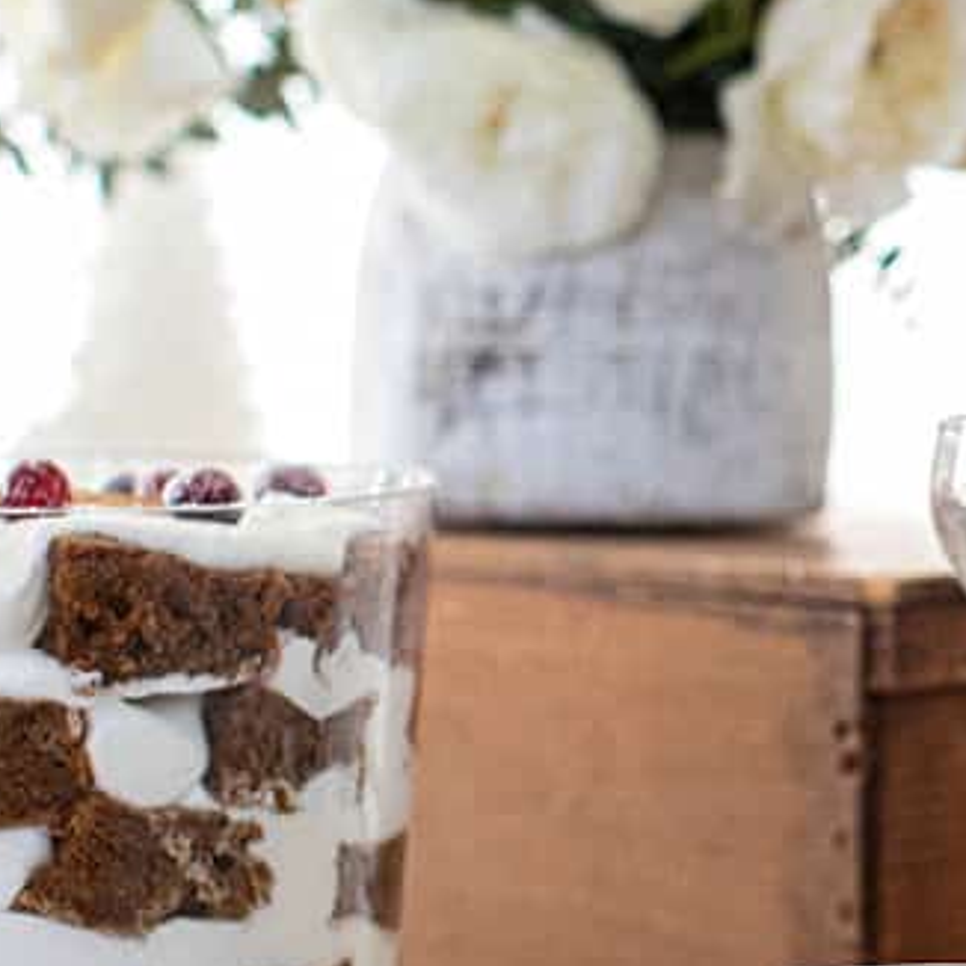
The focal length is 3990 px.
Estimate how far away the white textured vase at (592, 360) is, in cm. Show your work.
Endpoints: (354, 342), (835, 345)
Actual size ≈ 18.1 cm
Apparent size = √((835 - 354)² + (345 - 342)²) = 481 px
Distance = focal length · actual size / apparent size = 3990 · 18.1 / 481 = 150.1 cm
